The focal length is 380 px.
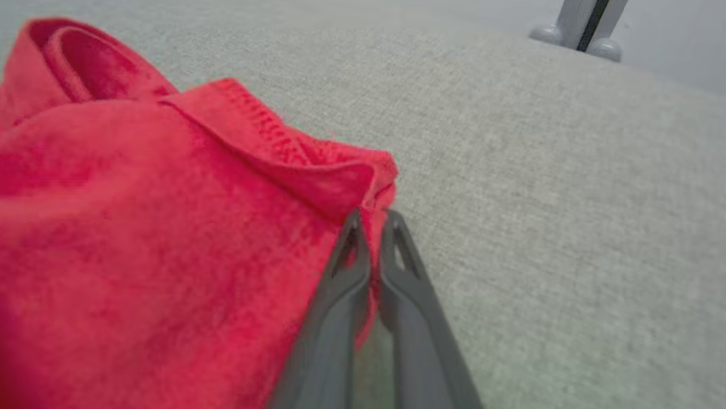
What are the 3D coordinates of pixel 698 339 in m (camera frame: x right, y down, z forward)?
(0.091, 0.037, 0.094)

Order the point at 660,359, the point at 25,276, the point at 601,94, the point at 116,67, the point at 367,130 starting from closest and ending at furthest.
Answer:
1. the point at 25,276
2. the point at 660,359
3. the point at 116,67
4. the point at 367,130
5. the point at 601,94

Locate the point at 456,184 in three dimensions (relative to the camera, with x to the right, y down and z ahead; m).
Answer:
(0.032, -0.007, 0.126)

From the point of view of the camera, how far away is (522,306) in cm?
9.9

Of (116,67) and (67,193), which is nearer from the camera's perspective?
(67,193)

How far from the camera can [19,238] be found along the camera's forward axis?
69mm

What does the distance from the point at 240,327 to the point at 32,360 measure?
0.116ft

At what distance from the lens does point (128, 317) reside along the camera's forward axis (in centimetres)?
7.2

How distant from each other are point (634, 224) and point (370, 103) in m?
0.106

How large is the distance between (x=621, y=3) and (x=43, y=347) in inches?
20.66

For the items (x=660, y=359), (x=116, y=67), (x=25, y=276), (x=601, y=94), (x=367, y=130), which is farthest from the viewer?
(x=601, y=94)

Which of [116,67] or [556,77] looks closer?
[116,67]

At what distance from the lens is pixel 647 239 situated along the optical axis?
114mm

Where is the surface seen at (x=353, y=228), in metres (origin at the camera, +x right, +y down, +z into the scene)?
(-0.002, 0.006, 0.091)

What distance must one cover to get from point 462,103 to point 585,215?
0.068m

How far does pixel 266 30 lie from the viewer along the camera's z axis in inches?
7.79

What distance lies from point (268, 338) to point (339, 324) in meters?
0.022

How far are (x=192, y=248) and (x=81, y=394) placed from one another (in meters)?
0.031

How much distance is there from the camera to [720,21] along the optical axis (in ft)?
1.132

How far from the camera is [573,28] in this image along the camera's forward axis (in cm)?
42.9

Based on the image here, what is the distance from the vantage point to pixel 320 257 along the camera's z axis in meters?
0.094

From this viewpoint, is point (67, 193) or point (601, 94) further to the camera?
point (601, 94)

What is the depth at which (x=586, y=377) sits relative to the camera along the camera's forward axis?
88mm
